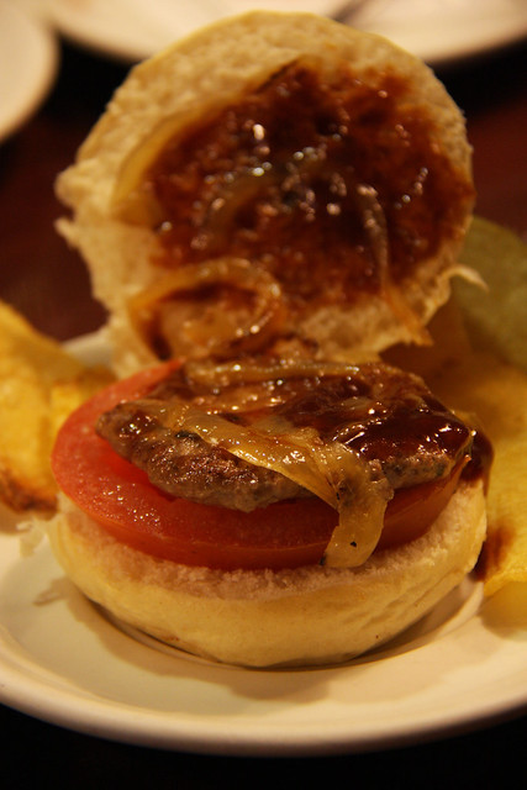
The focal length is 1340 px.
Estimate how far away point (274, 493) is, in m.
0.247
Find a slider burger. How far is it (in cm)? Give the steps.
Position in the image: (272, 348)
Endpoints: (262, 664), (277, 17)
Apparent span = √((277 − 262)² + (664 − 17)²) = 647 px
Physical span ≈ 15.6 cm
Distance = focal length × physical span ÷ apparent span = 1340 × 15.6 ÷ 647 = 32.3 cm
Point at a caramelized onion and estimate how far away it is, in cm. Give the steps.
Position in the image: (296, 465)
Endpoints: (146, 399), (383, 522)
Apparent span = √((383 − 146)² + (522 − 399)²) = 267 px
Physical span ≈ 5.0 cm
Distance = focal length × physical span ÷ apparent span = 1340 × 5.0 ÷ 267 = 25.1 cm
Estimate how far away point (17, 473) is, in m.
0.311
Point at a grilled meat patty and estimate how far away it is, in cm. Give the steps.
Position in the image: (300, 404)
Endpoints: (107, 441), (463, 422)
Apparent span = √((463 − 107)² + (441 − 422)²) = 357 px
Physical span ≈ 7.0 cm
Distance = focal length × physical span ÷ apparent span = 1340 × 7.0 ÷ 357 = 26.3 cm
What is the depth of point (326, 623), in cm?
25.7
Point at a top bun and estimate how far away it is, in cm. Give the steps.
Position in the image: (372, 182)
Endpoints: (68, 237), (468, 156)
Apparent span = √((468 − 68)² + (237 − 156)²) = 408 px
Physical span ≈ 10.1 cm
Distance = focal length × physical span ÷ apparent span = 1340 × 10.1 ÷ 408 = 33.2 cm
